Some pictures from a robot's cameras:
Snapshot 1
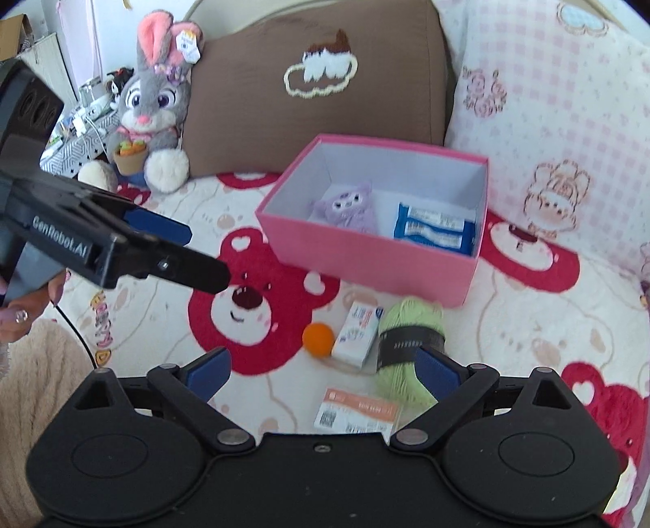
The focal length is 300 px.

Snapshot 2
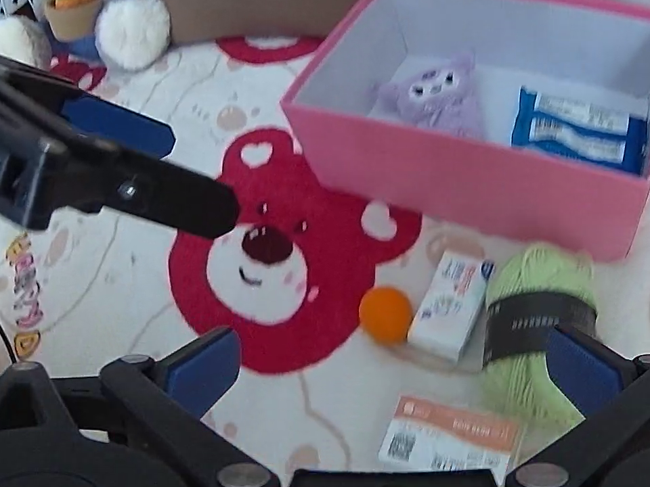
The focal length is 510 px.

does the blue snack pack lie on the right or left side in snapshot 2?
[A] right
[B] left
A
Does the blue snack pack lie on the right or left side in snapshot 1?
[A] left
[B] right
B
